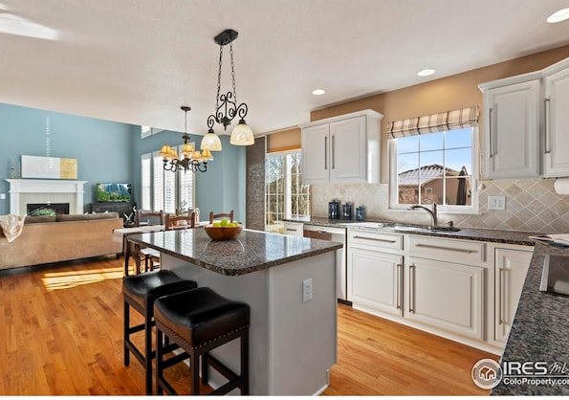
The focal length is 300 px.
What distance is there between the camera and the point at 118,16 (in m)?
2.05

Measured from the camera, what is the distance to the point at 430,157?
3284mm

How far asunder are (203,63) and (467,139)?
8.86 ft

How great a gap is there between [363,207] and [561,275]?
2519 mm

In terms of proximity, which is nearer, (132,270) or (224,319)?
(224,319)

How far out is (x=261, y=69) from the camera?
294 centimetres

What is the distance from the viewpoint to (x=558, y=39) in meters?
2.36

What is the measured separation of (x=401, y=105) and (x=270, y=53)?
170cm

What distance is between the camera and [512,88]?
2379 millimetres

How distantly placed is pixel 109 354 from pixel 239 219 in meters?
4.34

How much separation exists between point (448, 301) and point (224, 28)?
283cm

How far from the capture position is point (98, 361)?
7.19 ft

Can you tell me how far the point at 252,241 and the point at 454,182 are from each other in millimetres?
2287

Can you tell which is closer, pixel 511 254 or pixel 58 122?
pixel 511 254

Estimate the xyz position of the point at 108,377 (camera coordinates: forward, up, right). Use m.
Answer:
(2.00, -1.21, -1.20)

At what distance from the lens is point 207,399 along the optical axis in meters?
0.84

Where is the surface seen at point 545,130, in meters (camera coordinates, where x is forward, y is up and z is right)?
(2.25, 0.52, 1.97)

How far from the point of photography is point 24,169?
797 centimetres

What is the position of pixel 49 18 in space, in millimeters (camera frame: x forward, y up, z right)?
(2075, 1265, -1643)

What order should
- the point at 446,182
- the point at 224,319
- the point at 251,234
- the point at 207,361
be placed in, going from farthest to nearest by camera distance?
the point at 446,182
the point at 251,234
the point at 207,361
the point at 224,319

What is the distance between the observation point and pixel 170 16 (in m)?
2.05

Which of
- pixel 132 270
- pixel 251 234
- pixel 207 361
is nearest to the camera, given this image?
pixel 207 361

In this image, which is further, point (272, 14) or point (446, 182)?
point (446, 182)
